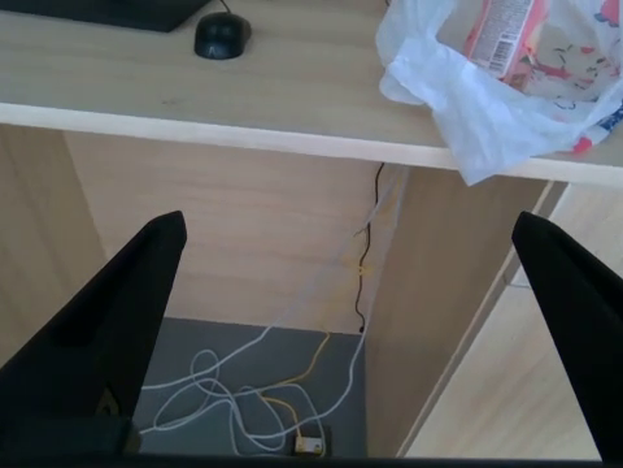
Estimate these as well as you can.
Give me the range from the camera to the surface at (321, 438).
41.5 inches
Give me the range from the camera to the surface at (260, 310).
48.1 inches
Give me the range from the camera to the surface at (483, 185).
19.9 inches
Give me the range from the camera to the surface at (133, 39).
17.9 inches
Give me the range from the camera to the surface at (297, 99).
14.5 inches
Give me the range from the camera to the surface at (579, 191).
13.3 inches
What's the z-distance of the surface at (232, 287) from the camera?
45.8 inches
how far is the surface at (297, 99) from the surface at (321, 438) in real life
36.6 inches
